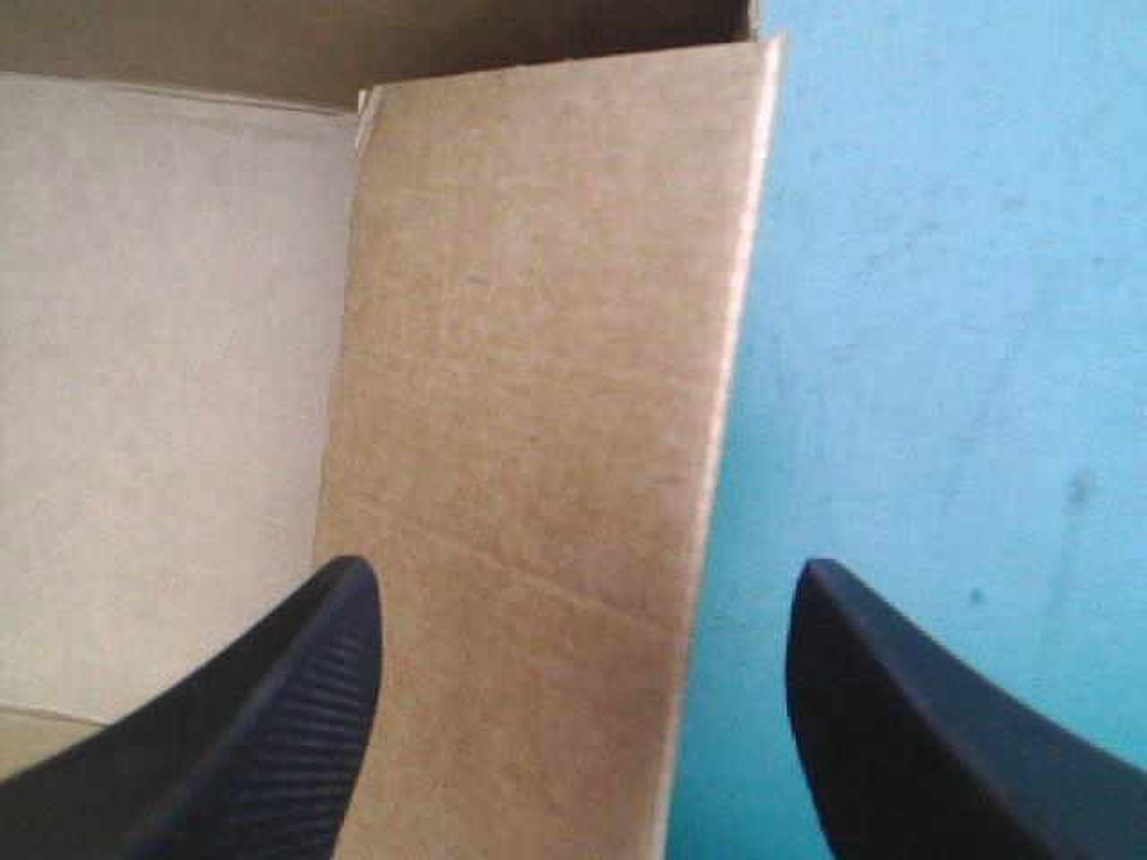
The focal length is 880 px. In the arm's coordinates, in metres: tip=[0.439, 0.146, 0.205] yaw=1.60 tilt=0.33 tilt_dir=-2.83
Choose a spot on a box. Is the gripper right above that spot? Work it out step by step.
Box: at (416, 332)
Spot straight below the gripper: (590, 585)
Offset right in the picture ≈ -0.038 m
Offset up in the picture ≈ 0.040 m
Picture right, in the arm's axes = (cos(yaw), sin(yaw)) = (cos(1.60), sin(1.60)) = (-0.029, 1.000)
Picture up, in the arm's axes = (-sin(yaw), cos(yaw)) = (-1.000, -0.029)
Move = offset right * picture right + offset up * picture up = -0.038 * (-0.029, 1.000) + 0.040 * (-1.000, -0.029) = (-0.039, -0.039) m
New position = tip + move = (0.439, 0.146) + (-0.039, -0.039) = (0.400, 0.107) m
Length of the move = sqrt((-0.039)^2 + (-0.039)^2) = 0.055 m
Lined up (within 0.02 m)? 0.055 >= 0.02, so no
